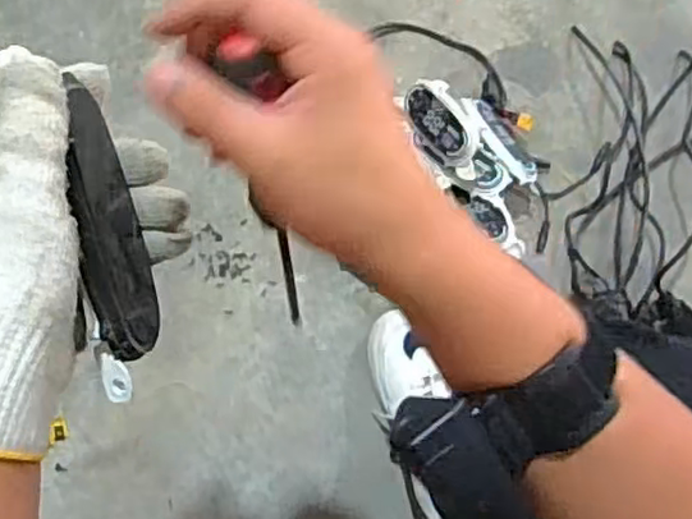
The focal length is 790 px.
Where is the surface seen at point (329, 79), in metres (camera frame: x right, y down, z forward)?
(-0.008, -0.066, 0.307)

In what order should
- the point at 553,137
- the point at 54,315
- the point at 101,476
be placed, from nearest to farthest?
the point at 54,315
the point at 101,476
the point at 553,137

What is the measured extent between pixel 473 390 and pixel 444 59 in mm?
715

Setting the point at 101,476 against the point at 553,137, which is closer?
the point at 101,476

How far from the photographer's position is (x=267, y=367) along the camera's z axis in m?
0.900

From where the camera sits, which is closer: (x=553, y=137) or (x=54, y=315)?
(x=54, y=315)

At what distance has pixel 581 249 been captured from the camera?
1009mm

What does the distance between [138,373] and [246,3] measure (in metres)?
0.648

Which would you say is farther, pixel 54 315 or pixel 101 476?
pixel 101 476

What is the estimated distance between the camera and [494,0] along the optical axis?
1043 millimetres

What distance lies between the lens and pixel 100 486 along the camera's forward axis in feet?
2.740

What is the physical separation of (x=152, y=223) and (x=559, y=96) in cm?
75.6

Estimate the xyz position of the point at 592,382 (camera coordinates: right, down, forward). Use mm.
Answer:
(98, 52, 337)

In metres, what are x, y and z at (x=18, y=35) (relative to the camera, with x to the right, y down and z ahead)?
(-0.386, -0.261, 0.913)

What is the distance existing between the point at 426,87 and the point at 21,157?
0.697 metres

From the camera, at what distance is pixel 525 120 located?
0.981 m

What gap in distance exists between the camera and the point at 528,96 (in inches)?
40.36

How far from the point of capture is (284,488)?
0.870m

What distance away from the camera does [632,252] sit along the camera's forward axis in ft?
3.236

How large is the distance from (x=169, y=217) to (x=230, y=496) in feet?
1.833

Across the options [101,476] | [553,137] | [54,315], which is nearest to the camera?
[54,315]

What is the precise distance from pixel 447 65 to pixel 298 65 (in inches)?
28.37

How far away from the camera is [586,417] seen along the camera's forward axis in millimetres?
337
